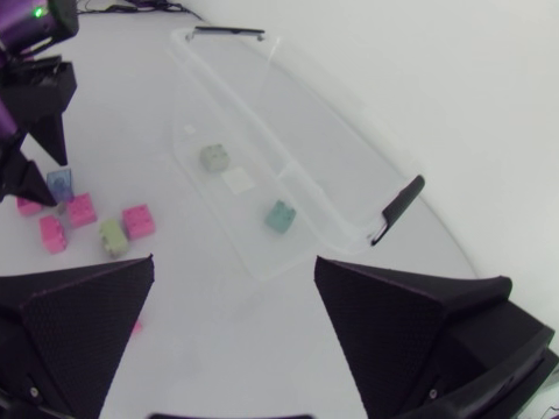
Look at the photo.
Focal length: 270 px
Query: how far is the pale green brick located at (214, 157) from the spot at (394, 50) in real life
A: 22.9 centimeters B: 46.0 centimeters
Result: B
Query: how far is the spot at (276, 303) from the spot at (366, 329) in real life
A: 7.4 centimeters B: 24.8 centimeters C: 45.3 centimeters D: 13.5 centimeters
Result: B
Query: how far is the spot at (415, 269) from the spot at (184, 350) in real life
A: 27.8 centimeters B: 41.3 centimeters
Result: B
Query: how far is the spot at (289, 324) from the spot at (56, 66) in real life
A: 76.1 centimeters B: 35.1 centimeters C: 51.7 centimeters
Result: B
Query: Taking 73 centimeters as the threshold, is the pale green brick located at (214, 157) beyond it from the camera?
A: No B: Yes
Result: A
